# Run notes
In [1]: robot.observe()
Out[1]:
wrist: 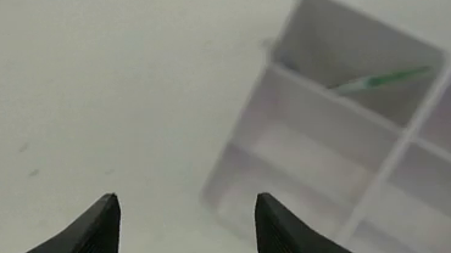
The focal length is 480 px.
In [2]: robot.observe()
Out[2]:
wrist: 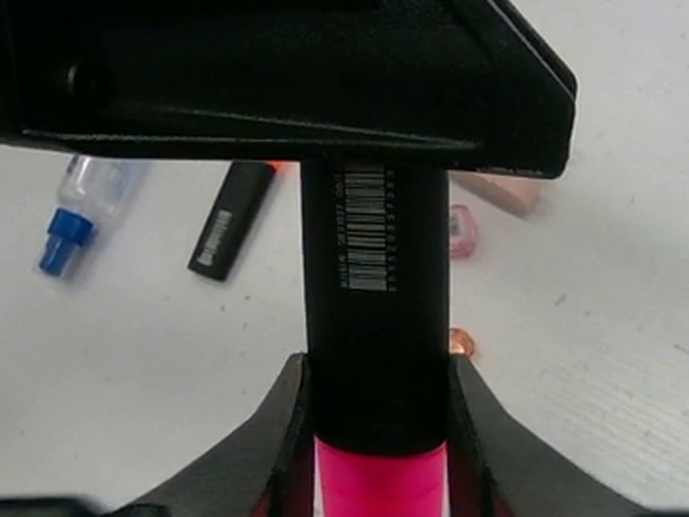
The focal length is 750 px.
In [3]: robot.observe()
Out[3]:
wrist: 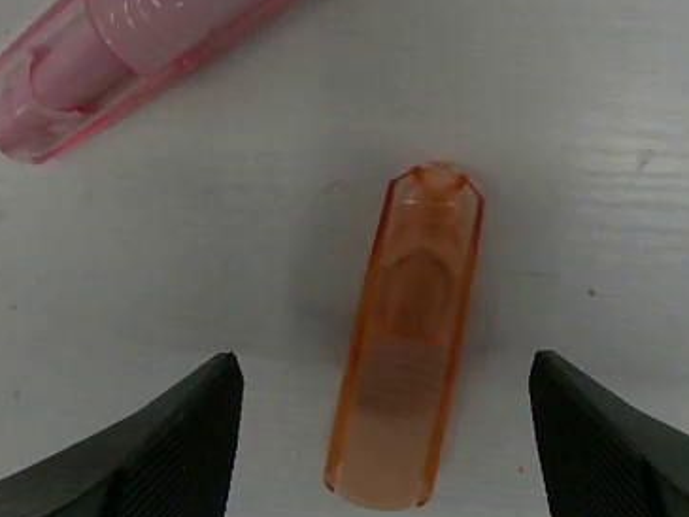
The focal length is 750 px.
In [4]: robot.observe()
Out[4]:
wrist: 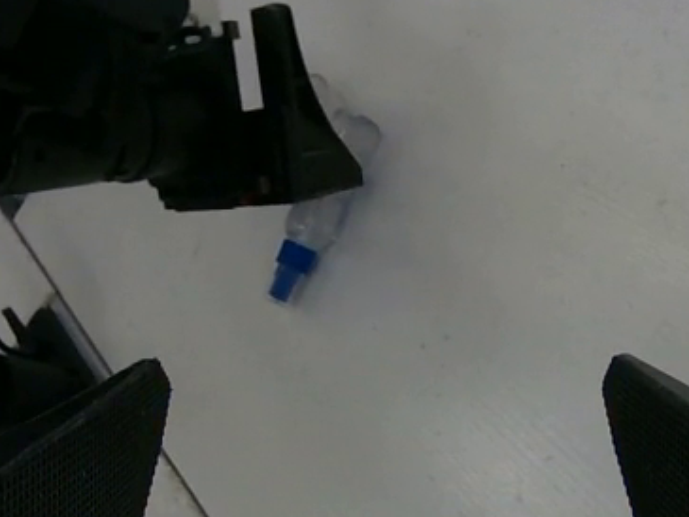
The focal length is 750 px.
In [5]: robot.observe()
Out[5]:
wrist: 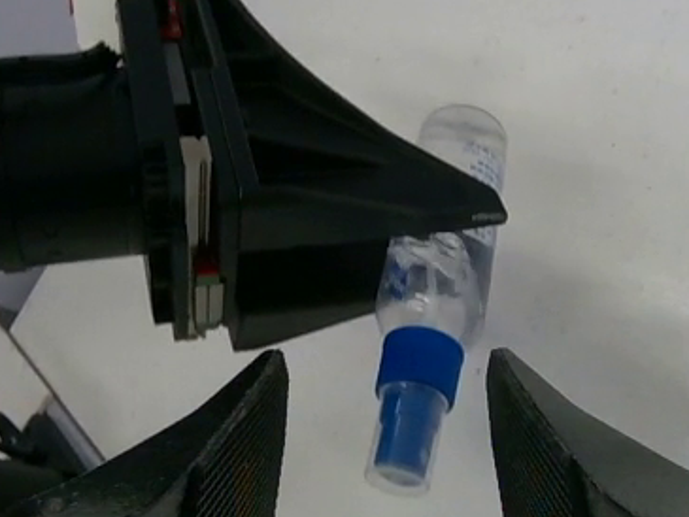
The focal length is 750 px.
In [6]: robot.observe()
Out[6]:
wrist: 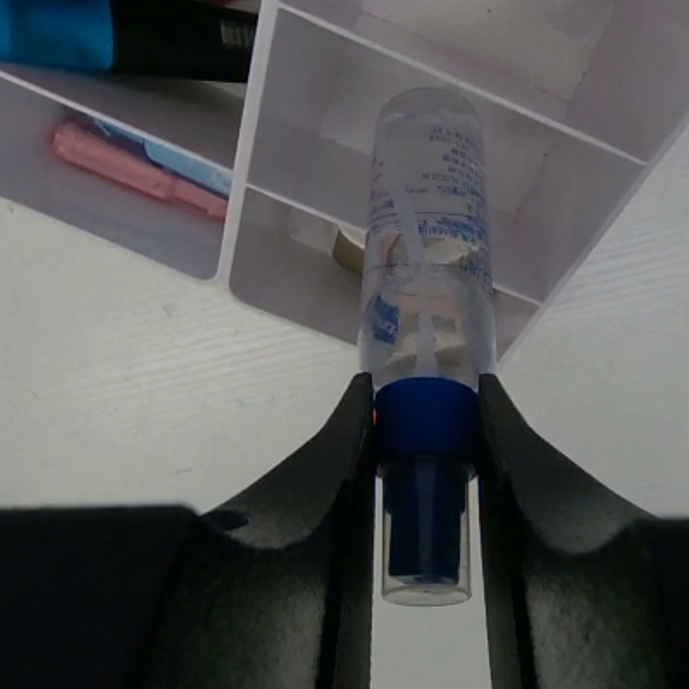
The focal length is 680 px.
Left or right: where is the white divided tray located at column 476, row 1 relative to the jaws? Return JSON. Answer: {"estimate": "right"}
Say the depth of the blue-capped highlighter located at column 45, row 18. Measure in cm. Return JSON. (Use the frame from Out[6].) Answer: {"estimate_cm": 19.2}
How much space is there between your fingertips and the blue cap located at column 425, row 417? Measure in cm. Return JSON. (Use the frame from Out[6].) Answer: {"estimate_cm": 2.8}
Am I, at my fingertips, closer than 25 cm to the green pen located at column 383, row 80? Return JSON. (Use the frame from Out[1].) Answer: {"estimate": true}
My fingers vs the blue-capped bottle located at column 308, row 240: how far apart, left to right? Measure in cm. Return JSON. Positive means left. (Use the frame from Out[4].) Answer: {"left_cm": 5.3}
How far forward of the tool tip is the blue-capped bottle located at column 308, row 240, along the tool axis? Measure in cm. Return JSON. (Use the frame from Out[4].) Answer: {"estimate_cm": 23.1}
